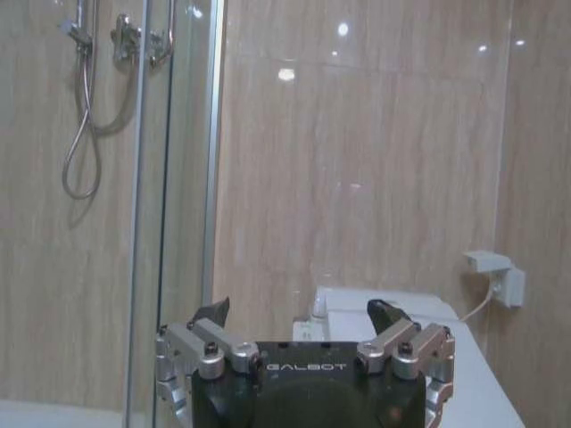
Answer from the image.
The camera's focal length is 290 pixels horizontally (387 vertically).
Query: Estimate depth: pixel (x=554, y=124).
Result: about 85.4 cm
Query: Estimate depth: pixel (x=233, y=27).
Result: about 104.0 cm
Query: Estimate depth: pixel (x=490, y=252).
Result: about 100.5 cm
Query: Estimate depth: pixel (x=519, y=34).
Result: about 99.9 cm
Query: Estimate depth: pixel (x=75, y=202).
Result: about 100.2 cm
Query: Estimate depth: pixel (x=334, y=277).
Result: about 102.4 cm
